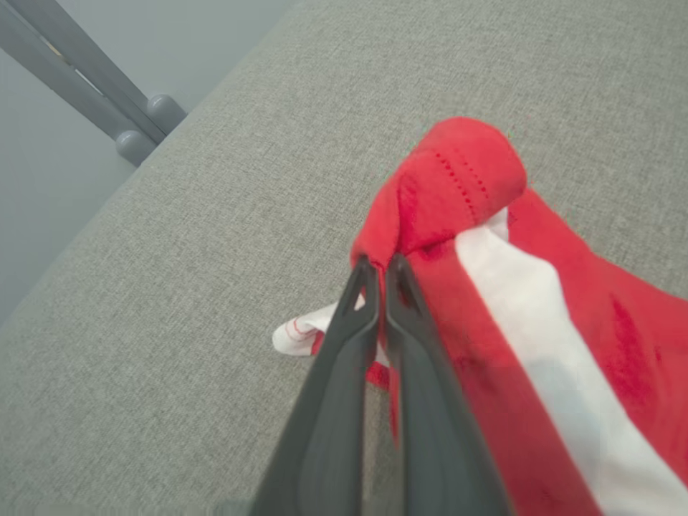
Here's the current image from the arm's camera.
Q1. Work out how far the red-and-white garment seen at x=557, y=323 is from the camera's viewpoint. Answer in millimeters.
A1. 69 mm

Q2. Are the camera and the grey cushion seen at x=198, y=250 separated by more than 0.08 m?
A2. yes

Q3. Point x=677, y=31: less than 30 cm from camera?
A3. yes

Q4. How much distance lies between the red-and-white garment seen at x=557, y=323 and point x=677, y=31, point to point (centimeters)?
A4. 22.0 cm

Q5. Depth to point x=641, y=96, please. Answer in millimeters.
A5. 155 mm

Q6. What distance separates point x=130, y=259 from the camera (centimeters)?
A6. 20.4 cm

